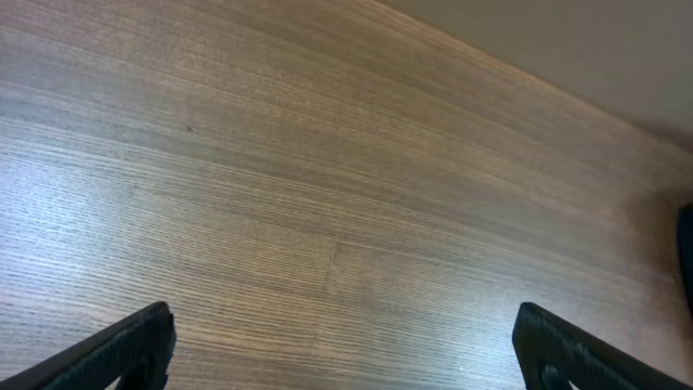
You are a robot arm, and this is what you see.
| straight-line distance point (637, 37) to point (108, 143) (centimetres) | 52.5 |
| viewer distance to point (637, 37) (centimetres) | 37.6 |
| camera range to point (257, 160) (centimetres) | 30.2 |
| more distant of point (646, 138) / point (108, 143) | point (646, 138) |
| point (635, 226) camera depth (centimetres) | 44.7 |
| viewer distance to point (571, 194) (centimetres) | 42.1 |
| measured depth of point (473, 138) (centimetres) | 39.2 |
